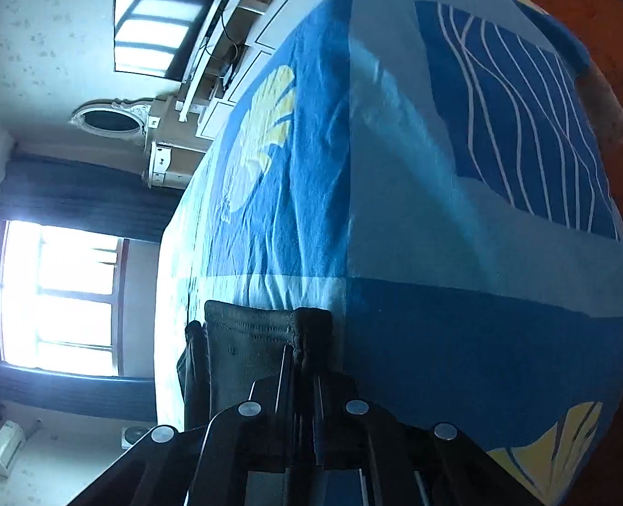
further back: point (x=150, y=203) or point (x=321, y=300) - Point (x=150, y=203).
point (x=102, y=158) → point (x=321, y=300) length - 3.50 m.
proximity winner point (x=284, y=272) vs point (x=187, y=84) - Point (x=284, y=272).
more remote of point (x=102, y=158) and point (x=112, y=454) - Point (x=102, y=158).
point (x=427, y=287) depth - 0.10 m.
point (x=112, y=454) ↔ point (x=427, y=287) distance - 3.31 m.
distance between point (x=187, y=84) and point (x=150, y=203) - 1.56 m.
